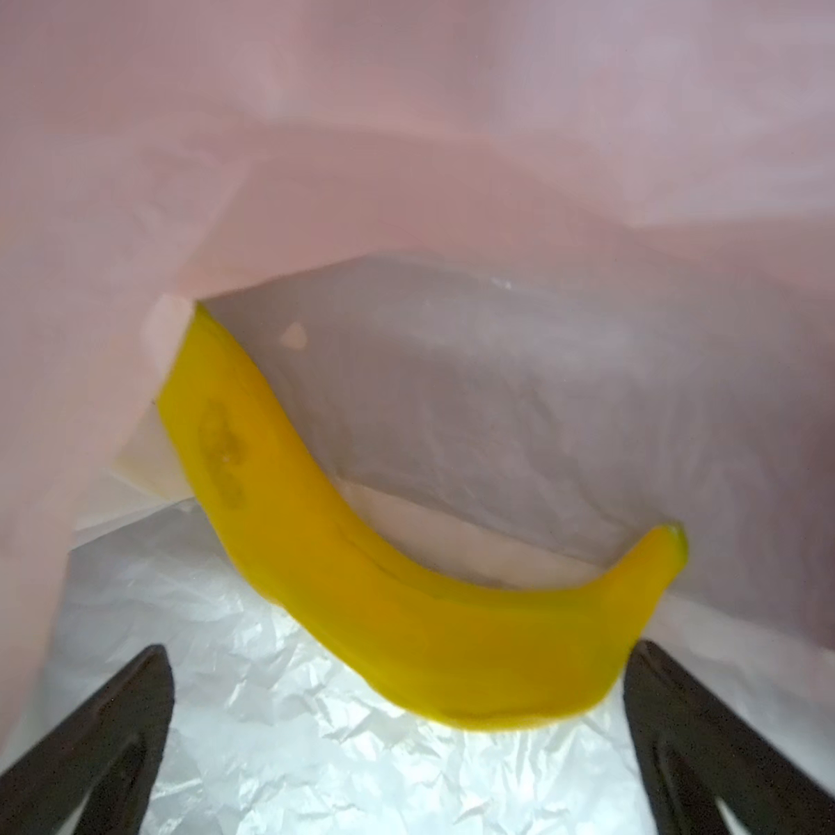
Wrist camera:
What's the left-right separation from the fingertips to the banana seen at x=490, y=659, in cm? right 2.5 centimeters
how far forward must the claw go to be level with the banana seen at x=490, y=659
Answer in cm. 1.9 centimeters
